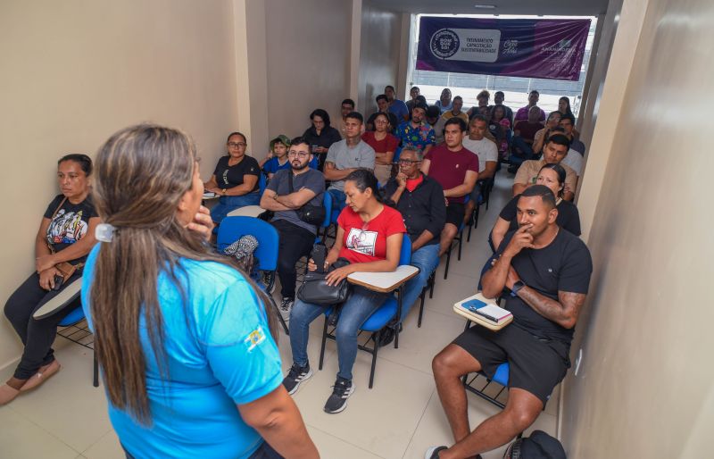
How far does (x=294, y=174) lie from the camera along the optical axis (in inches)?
139

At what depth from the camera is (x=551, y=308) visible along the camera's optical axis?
203 cm

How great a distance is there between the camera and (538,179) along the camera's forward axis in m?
2.84

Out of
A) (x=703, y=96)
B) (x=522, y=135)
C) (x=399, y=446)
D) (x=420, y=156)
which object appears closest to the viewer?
(x=703, y=96)

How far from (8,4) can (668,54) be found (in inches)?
128

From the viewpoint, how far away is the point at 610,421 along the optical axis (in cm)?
128

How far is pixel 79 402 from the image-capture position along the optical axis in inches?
92.8

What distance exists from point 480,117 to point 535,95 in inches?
159

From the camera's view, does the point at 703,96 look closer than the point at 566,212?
Yes

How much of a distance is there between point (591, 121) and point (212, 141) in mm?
4464

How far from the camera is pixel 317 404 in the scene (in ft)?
7.83

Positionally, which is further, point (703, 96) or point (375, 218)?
point (375, 218)

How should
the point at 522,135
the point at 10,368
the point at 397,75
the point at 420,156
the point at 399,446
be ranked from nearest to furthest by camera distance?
1. the point at 399,446
2. the point at 10,368
3. the point at 420,156
4. the point at 522,135
5. the point at 397,75

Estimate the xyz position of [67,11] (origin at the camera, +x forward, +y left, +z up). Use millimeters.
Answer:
(2553, 1787, 1347)

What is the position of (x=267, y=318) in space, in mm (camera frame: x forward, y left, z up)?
(938, 203, -201)

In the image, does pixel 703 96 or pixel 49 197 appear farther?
pixel 49 197

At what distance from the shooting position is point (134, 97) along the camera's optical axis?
3115mm

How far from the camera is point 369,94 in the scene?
27.3 feet

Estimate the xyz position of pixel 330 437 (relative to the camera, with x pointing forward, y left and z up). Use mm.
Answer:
(2172, 138, -1089)

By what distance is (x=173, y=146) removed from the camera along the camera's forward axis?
784 mm

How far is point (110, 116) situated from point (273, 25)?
2258 millimetres

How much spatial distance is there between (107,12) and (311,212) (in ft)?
6.44

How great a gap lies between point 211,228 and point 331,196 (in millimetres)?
2626
